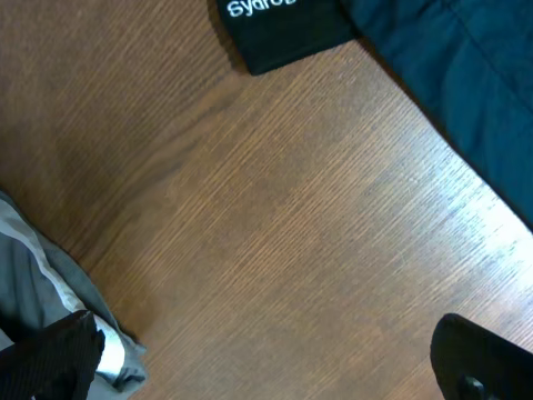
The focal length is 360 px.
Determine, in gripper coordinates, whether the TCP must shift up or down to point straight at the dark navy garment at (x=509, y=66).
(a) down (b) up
b
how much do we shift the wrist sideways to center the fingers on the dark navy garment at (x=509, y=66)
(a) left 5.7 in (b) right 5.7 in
b
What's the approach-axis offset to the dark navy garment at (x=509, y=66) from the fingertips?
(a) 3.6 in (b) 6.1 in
b
